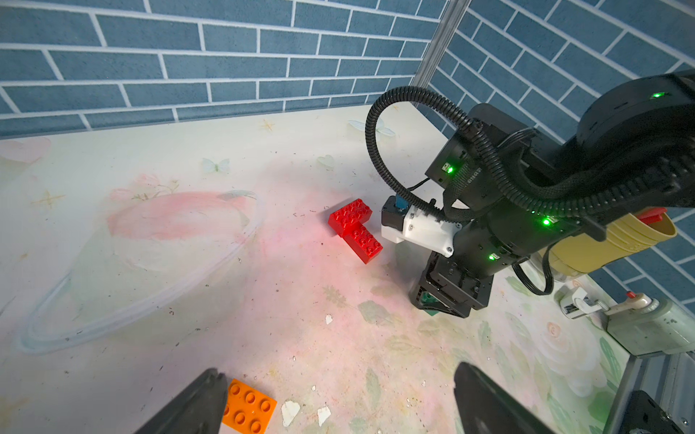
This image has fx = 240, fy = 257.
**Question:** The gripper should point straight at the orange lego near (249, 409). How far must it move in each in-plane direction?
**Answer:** Left by 8.2 centimetres, then down by 14.8 centimetres

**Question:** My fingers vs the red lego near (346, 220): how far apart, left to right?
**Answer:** Right by 0.9 centimetres

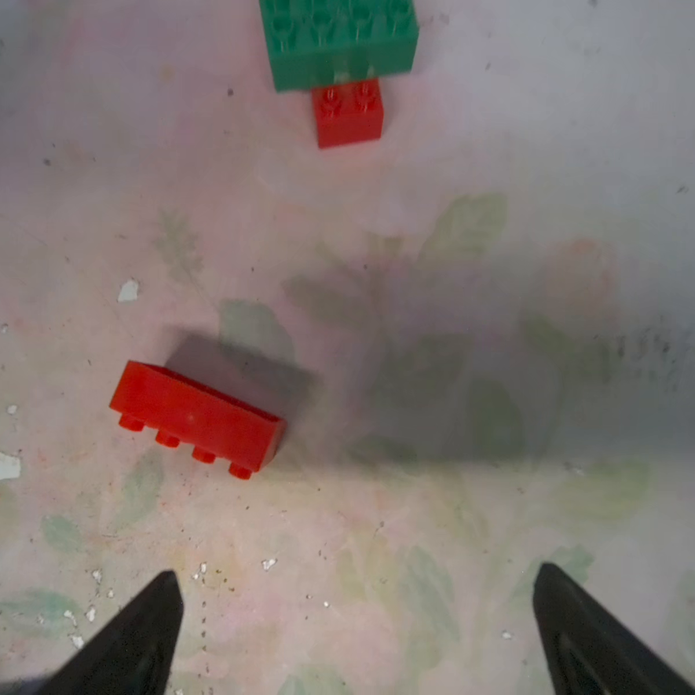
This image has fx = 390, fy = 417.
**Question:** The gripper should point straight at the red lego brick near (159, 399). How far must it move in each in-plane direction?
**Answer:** Left by 7.4 centimetres, then up by 0.7 centimetres

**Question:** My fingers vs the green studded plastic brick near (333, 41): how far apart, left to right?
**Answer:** Left by 0.8 centimetres

